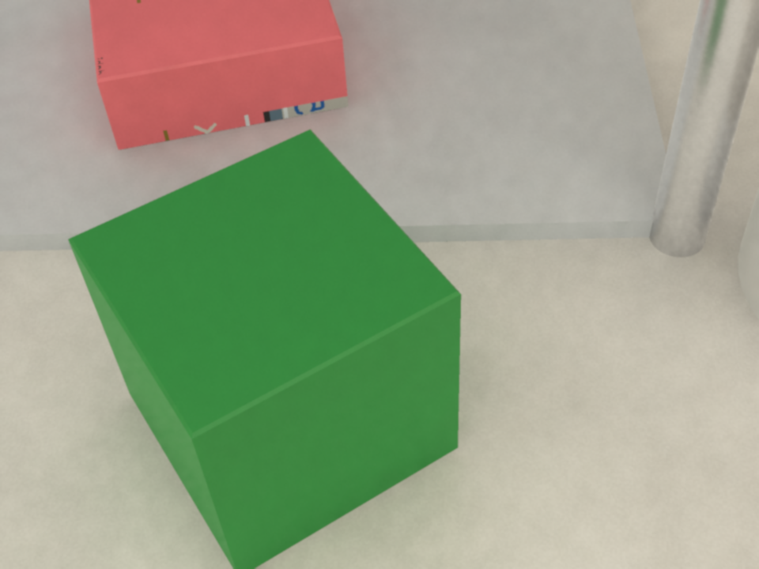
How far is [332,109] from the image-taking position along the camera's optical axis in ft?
1.131

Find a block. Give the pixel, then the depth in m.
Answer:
(279, 343), 0.216 m

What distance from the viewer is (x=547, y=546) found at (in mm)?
253

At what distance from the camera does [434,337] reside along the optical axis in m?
0.229

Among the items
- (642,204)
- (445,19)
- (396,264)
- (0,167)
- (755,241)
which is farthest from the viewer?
(445,19)

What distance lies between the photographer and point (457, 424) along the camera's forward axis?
0.859 ft

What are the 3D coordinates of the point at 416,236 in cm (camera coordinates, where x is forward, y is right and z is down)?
(31.5, 1.1, -1.4)

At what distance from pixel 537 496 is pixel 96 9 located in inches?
8.06

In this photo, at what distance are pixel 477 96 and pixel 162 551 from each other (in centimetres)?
17.6

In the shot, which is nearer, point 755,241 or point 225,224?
point 225,224

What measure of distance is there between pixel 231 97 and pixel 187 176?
2.8 centimetres

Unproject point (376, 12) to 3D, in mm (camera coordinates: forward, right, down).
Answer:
(378, -1, -96)

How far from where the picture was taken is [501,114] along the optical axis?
34.1 centimetres

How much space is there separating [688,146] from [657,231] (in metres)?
0.035

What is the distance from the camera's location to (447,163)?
32.7cm

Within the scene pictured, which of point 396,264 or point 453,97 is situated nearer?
point 396,264

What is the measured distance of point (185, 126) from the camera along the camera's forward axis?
336 mm

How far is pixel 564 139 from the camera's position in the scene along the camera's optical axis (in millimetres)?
332
